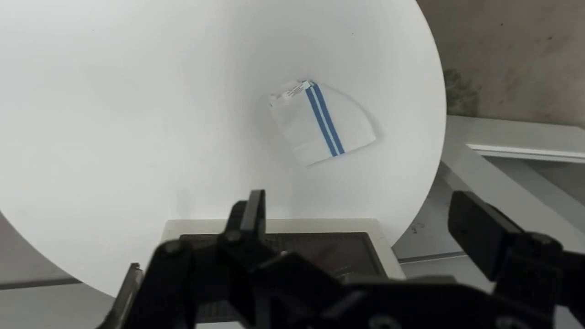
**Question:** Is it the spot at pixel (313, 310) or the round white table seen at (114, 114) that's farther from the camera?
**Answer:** round white table seen at (114, 114)

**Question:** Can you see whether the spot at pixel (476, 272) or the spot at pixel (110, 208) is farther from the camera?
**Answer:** spot at pixel (476, 272)

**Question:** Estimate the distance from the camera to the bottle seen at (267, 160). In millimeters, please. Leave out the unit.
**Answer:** Not in the image.

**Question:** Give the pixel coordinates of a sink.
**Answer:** Not in this picture.

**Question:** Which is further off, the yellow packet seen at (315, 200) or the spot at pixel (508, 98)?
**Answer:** Not visible.

